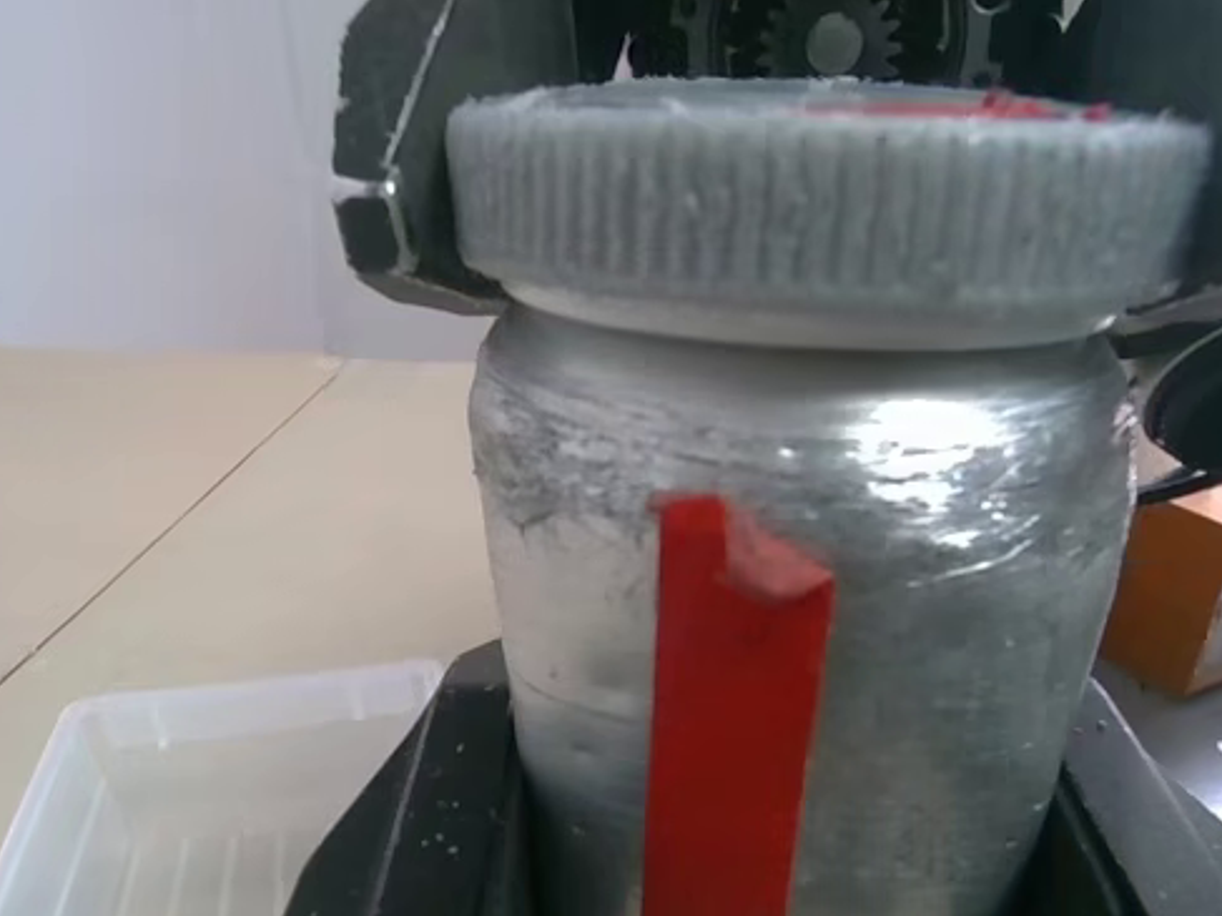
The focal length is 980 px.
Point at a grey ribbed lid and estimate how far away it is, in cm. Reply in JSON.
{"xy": [754, 186], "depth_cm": 5.2}
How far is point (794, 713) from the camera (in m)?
0.056
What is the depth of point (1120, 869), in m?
0.061
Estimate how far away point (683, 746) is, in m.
0.057
